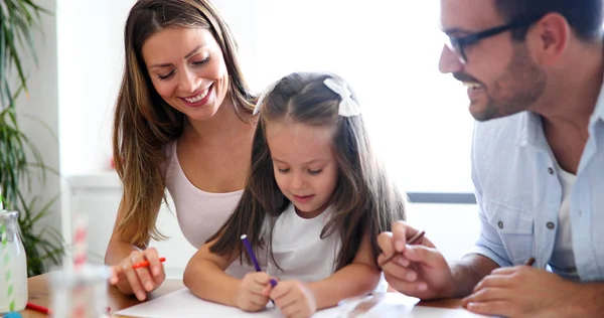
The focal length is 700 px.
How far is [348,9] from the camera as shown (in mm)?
3066

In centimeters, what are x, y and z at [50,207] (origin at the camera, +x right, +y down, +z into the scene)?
(-119, 23, 332)

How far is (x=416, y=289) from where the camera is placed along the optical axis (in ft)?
4.04

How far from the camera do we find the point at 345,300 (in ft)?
4.12

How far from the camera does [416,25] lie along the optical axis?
2.95m

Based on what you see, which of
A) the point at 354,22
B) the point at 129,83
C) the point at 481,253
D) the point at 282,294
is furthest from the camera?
the point at 354,22

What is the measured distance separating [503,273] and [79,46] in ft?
8.68

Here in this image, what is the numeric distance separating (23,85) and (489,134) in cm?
221

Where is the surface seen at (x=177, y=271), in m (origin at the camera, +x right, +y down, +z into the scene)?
(-0.55, 0.50, 3.12)

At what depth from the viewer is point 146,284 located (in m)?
1.34

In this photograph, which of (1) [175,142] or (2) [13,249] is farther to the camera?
(1) [175,142]

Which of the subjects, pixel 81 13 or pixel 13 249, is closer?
pixel 13 249

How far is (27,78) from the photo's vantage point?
328 cm

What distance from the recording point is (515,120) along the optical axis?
140cm

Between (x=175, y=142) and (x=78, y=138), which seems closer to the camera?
(x=175, y=142)

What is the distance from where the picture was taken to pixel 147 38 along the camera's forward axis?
5.15 ft

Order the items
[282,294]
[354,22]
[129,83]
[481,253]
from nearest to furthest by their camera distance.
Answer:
[282,294]
[481,253]
[129,83]
[354,22]

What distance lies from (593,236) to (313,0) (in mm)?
2147

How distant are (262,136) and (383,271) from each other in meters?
0.40

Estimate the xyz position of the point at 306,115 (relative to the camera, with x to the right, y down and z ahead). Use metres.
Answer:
(0.01, -0.09, 1.38)

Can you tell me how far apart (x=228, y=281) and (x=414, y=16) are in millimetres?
1943

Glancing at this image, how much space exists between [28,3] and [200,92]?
180cm

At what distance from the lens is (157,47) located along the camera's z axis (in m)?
1.56
